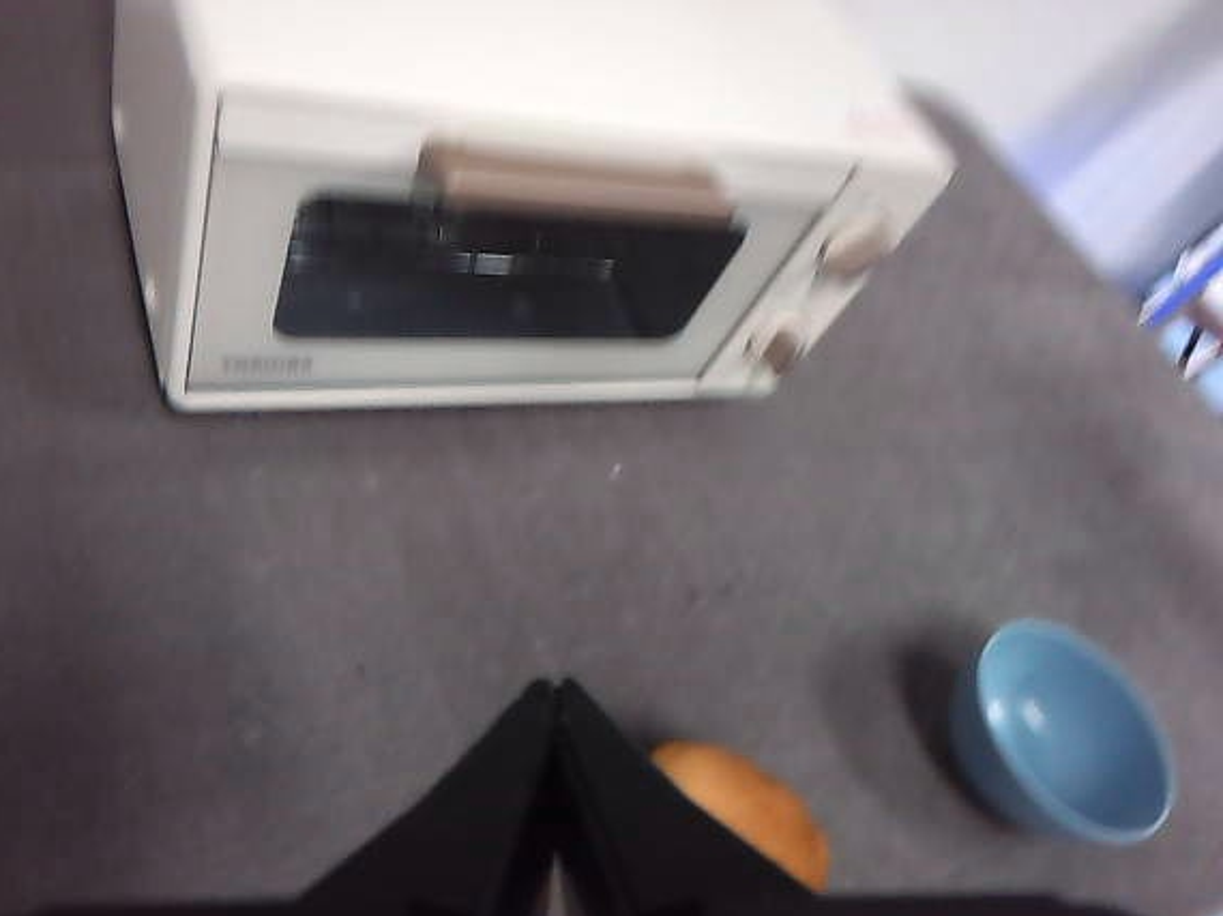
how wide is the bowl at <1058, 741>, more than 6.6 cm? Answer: Yes.
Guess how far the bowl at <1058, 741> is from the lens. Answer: 21.8 in.
